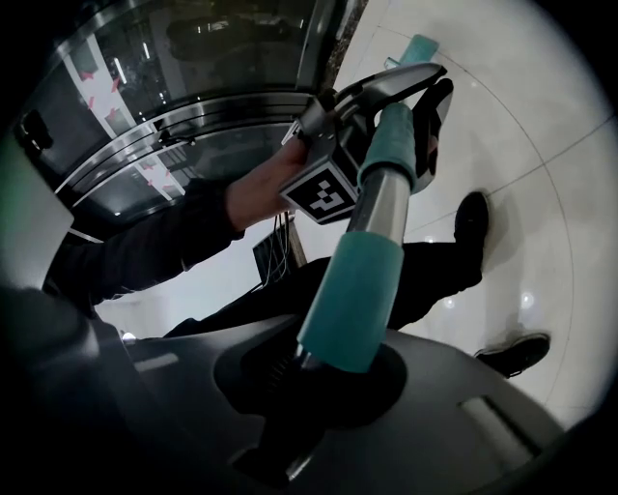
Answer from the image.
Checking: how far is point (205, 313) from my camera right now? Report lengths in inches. about 107.6 in
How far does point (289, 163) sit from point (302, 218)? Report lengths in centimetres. about 225.9 cm
